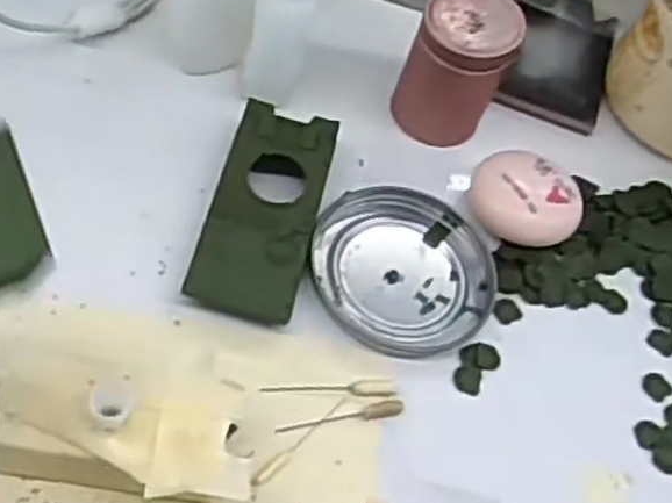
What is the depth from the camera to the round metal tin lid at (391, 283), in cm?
37.1
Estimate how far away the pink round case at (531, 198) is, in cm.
38.5
